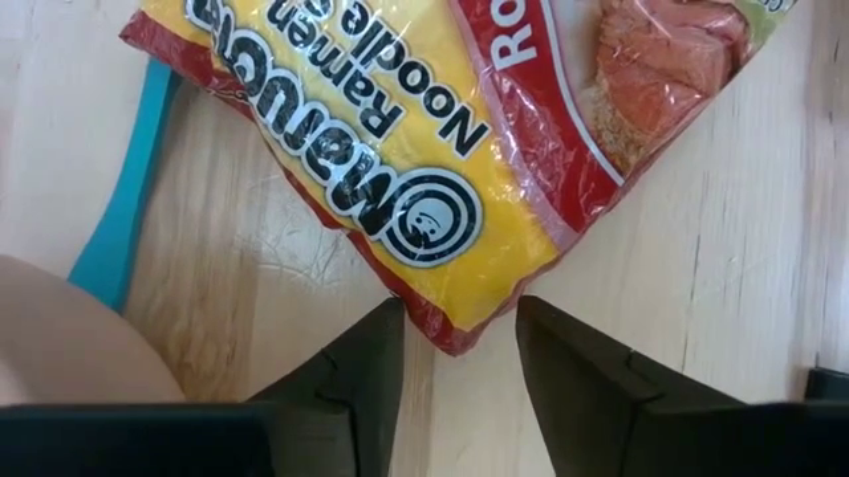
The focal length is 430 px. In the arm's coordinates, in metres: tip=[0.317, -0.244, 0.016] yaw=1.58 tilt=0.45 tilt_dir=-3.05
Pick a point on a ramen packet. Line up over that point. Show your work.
Ramen packet: at (467, 119)
Where the gripper would land: (467, 317)
Gap right in the image ≈ 0.000 m
Gap up in the image ≈ 0.043 m
Image right, in the arm's axes = (cos(yaw), sin(yaw)) = (cos(1.58), sin(1.58)) = (-0.009, 1.000)
Image up, in the arm's axes = (-sin(yaw), cos(yaw)) = (-1.000, -0.009)
Move = gap right × image right + gap up × image up = 0.000 × (-0.009, 1.000) + 0.043 × (-1.000, -0.009) = (-0.043, 0.000) m
New position = tip + move = (0.317, -0.244) + (-0.043, 0.000) = (0.274, -0.244) m
Length of the move = √((-0.043)² + 0.000²) = 0.043 m
Lined up before moving (within 0.02 m)? 0.043 ≥ 0.02, so no
